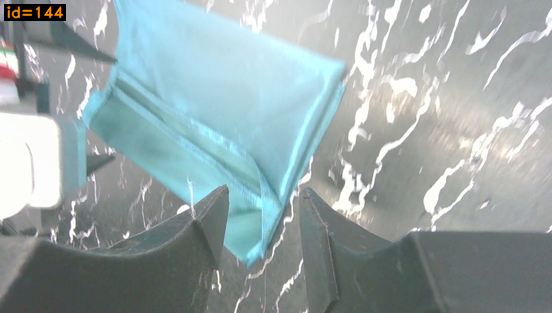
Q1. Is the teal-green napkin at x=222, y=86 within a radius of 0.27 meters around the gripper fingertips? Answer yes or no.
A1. Yes.

